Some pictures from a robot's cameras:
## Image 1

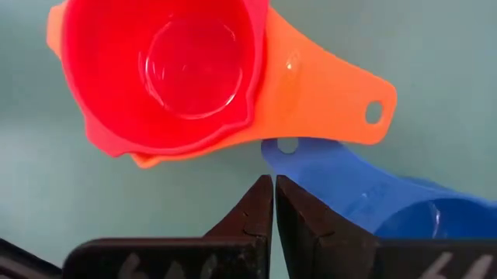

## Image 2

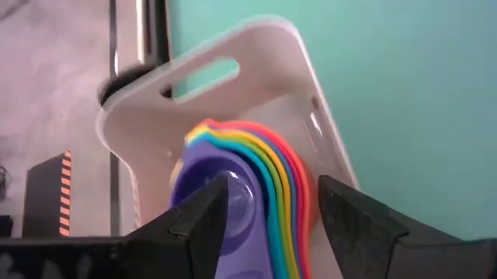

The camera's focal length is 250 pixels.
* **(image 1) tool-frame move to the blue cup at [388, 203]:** 5.1 cm right; 0.8 cm down; 0.1 cm back
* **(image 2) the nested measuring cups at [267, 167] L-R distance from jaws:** 0.3 cm left
